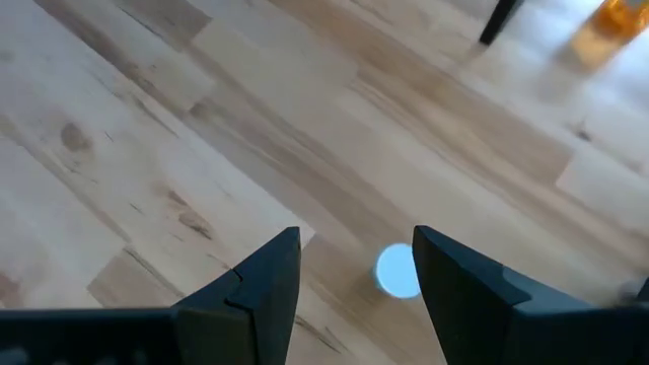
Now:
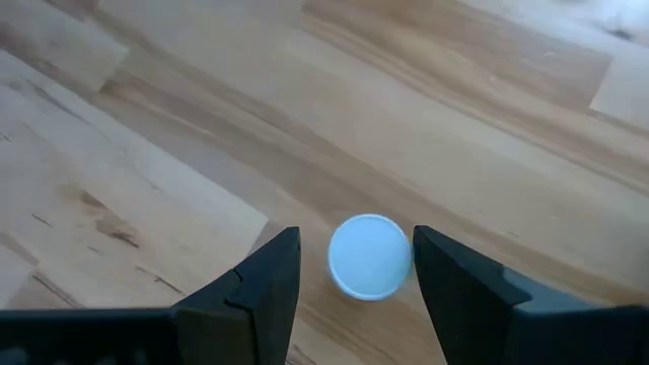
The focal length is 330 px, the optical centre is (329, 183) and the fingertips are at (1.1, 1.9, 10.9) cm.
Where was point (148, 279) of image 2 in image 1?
[217, 265]
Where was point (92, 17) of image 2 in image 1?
[188, 51]
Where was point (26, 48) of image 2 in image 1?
[131, 66]
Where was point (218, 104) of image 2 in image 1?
[283, 138]
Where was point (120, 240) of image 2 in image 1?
[197, 232]
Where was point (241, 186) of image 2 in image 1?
[296, 204]
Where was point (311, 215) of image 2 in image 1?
[348, 234]
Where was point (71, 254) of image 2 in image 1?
[157, 238]
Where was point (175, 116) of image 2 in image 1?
[248, 141]
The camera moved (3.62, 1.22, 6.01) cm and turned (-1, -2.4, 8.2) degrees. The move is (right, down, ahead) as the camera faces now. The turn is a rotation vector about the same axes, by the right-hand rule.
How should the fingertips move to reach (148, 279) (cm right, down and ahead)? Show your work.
Same point in image 1: (217, 265)
Lens distortion: small
Without the rotation = (217, 265) rotated by (1, 2.4, -8.2) degrees = (245, 272)
Shift in x = 245 - 148 = 97 px
Pixels from centre = 245 - 329 = -84 px
Depth = (focal length * move right - pixels from centre * move ahead) / shift = (330 * 3.62 - (-84) * 6.01) / 97 = (1194.6 - (-504.84)) / 97 = 1699.44 / 97 = 17.5 cm
Right of the camera = (x - centre x) * depth / focal length = (148 - 329) * 17.5 / 330 = -9.6 cm
Down from the camera = (y - centre y) * depth / focal length = (279 - 183) * 17.5 / 330 = 5.1 cm
Offset = (right, down, depth) - fingertips = (-9.6, 5.1, 17.5) - (1.1, 1.9, 10.9) = (-10.7, 3.2, 6.6) cm
Between the fingers? no
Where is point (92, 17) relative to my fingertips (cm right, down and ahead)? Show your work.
Same point in image 1: (188, 51)
Lens distortion: small
Without the rotation = (188, 51) rotated by (1, 2.4, -8.2) degrees = (186, 67)
Shift in x = 186 - 92 = 94 px
Pixels from centre = 186 - 329 = -143 px
Depth = (focal length * move right - pixels from centre * move ahead) / shift = (330 * 3.62 - (-143) * 6.01) / 94 = (1194.6 - (-859.43)) / 94 = 2054.03 / 94 = 21.9 cm
Right of the camera: about -16.0 cm
Down from the camera: about -11.2 cm
Offset = (right, down, depth) - fingertips = (-16.0, -11.2, 21.9) - (1.1, 1.9, 10.9) = (-17.1, -13.1, 11.0) cm
Between the fingers? no
